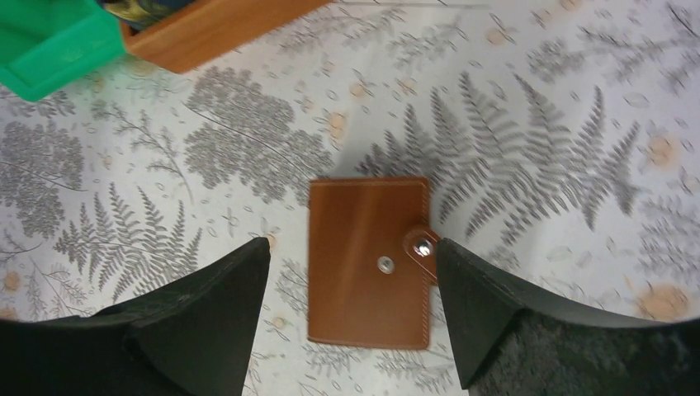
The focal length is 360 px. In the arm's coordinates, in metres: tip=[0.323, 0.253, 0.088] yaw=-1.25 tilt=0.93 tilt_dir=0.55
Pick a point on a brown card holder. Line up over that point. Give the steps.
Brown card holder: pixel (372, 239)
Going straight down, the gripper lands at: (384, 235)
Gap right in the picture ≈ -0.007 m
Gap up in the picture ≈ -0.003 m
Picture right, in the arm's axes = (cos(yaw), sin(yaw)) = (cos(-1.25), sin(-1.25)) = (0.315, -0.949)
Picture up, in the arm's axes = (-sin(yaw), cos(yaw)) = (0.949, 0.315)
Move = gap right · picture right + gap up · picture up = -0.007 · (0.315, -0.949) + (-0.003) · (0.949, 0.315) = (-0.005, 0.006) m
Goal = tip + move = (0.323, 0.253) + (-0.005, 0.006) = (0.318, 0.259) m
Length of the move = √((-0.005)² + 0.006²) = 0.008 m
Lined up before moving (within 0.02 m)? 0.008 < 0.02, so yes
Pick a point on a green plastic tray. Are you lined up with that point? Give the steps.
Green plastic tray: pixel (59, 47)
Going straight down, the gripper lands at: (384, 235)
Gap right in the picture ≈ -0.229 m
Gap up in the picture ≈ 0.132 m
Picture right, in the arm's axes = (cos(yaw), sin(yaw)) = (cos(-1.25), sin(-1.25)) = (0.315, -0.949)
Picture up, in the arm's axes = (-sin(yaw), cos(yaw)) = (0.949, 0.315)
Move = gap right · picture right + gap up · picture up = -0.229 · (0.315, -0.949) + 0.132 · (0.949, 0.315) = (0.053, 0.259) m
Goal = tip + move = (0.323, 0.253) + (0.053, 0.259) = (0.376, 0.512) m
Length of the move = √(0.053² + 0.259²) = 0.264 m
Lined up (within 0.02 m)? 0.264 ≥ 0.02, so no
